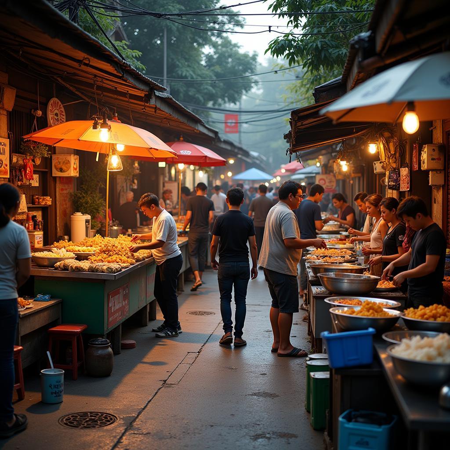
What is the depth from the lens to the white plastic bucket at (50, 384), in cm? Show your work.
Opposite edges: (52, 368), (52, 404)
Physical size across the view ≈ 37.9 cm
Size in the image = 404 - 368 = 36 px
Focal length ≈ 570 px
Distance from the camera = focal length · physical size / size in the image = 570 · 37.9 / 36 = 600.1 cm
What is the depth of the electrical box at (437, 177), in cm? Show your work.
Opposite edges: (428, 178), (444, 178)
Physical size across the view ≈ 21.5 cm
Size in the image = 444 - 428 = 16 px
Distance from the camera = focal length · physical size / size in the image = 570 · 21.5 / 16 = 765.9 cm
